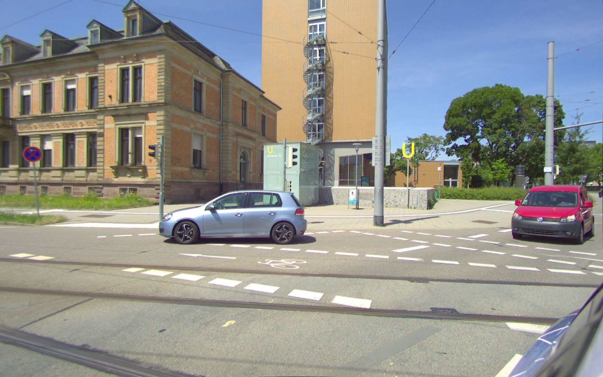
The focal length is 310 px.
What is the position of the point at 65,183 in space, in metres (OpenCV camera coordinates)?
(-18.21, -0.13, 24.48)

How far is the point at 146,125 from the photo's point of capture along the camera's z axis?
21215 millimetres

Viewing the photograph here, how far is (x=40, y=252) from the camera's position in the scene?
273 inches

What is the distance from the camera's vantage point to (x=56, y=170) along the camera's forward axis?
81.8 feet

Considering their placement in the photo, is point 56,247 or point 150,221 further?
point 150,221

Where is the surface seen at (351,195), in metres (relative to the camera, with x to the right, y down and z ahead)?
(3.54, 0.68, 20.24)

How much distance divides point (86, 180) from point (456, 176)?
1900 inches

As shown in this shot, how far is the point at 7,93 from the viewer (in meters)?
27.4

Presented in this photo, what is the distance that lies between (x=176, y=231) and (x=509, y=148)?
203ft

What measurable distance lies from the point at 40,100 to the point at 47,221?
1926cm

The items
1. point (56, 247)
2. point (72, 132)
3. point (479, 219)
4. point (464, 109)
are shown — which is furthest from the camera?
point (464, 109)

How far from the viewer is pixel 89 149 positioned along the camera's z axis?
79.7 ft

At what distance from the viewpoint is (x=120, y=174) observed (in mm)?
21966

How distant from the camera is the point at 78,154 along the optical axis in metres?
24.3

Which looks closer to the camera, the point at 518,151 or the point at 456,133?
the point at 518,151

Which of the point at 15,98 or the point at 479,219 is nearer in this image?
the point at 479,219

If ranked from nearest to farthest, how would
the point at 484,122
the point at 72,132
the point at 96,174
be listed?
the point at 96,174, the point at 72,132, the point at 484,122

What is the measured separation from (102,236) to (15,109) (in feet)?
85.1

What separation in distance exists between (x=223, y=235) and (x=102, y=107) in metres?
19.5

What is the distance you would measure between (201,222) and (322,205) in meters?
14.4

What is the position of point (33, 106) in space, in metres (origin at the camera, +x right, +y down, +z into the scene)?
(-21.97, -6.29, 25.93)

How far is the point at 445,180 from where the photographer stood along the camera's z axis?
4567cm

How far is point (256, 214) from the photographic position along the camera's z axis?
8405 millimetres
